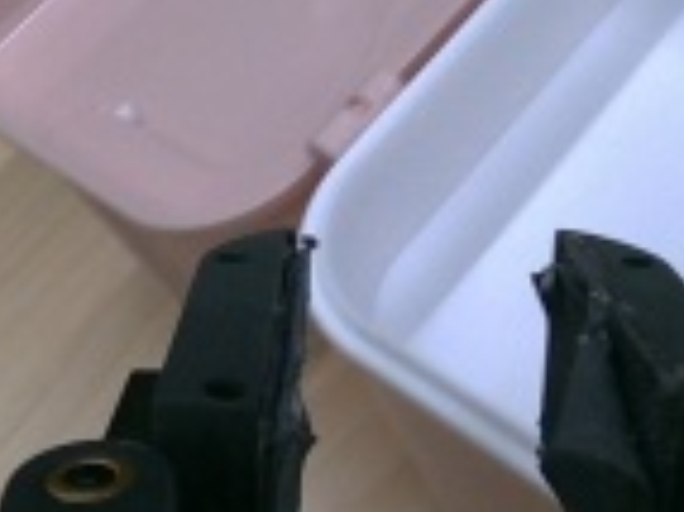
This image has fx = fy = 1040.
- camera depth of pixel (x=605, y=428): 85 millimetres
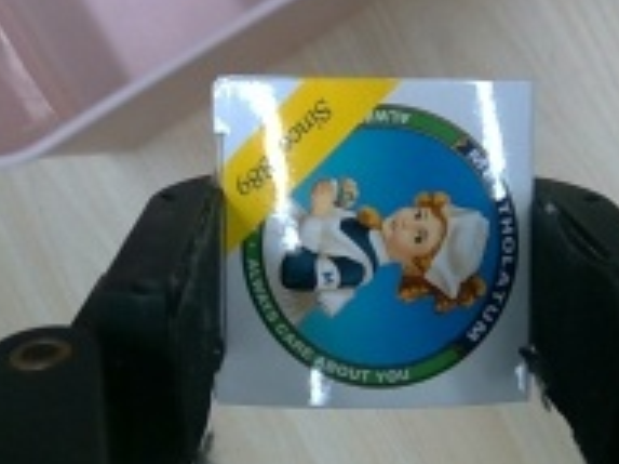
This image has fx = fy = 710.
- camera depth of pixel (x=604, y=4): 291 millimetres
